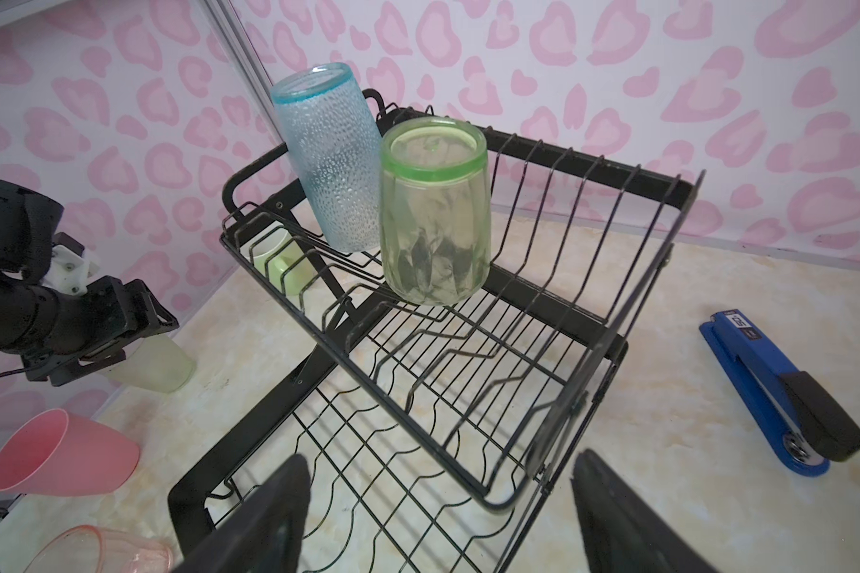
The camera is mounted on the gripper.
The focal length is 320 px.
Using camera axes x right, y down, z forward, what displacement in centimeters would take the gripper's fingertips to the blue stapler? (31.9, 4.1, 20.7)
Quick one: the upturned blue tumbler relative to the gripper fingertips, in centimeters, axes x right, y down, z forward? (-7.6, -13.4, 13.3)
